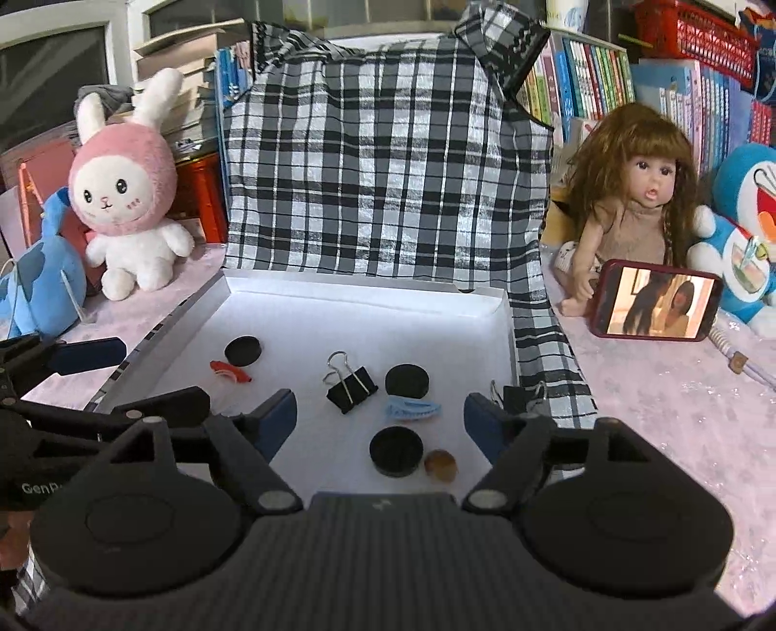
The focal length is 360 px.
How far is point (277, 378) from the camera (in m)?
0.288
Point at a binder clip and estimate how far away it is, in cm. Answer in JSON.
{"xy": [354, 386], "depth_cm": 26.4}
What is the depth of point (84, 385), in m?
0.278
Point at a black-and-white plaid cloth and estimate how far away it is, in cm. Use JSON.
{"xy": [400, 160], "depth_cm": 39.6}
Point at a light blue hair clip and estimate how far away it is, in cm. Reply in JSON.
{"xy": [402, 408], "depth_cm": 24.5}
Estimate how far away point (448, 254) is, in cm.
41.8
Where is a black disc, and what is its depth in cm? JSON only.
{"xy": [405, 380], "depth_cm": 27.6}
